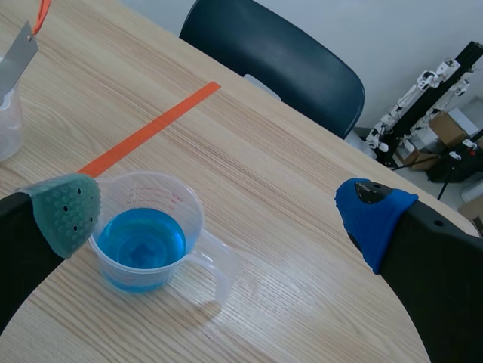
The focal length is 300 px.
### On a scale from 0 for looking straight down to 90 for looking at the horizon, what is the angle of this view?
42 degrees

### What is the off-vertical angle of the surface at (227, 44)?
6 degrees

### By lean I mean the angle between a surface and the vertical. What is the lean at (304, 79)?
28 degrees

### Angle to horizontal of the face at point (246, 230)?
0 degrees

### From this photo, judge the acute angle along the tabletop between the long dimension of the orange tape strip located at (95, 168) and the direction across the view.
60 degrees

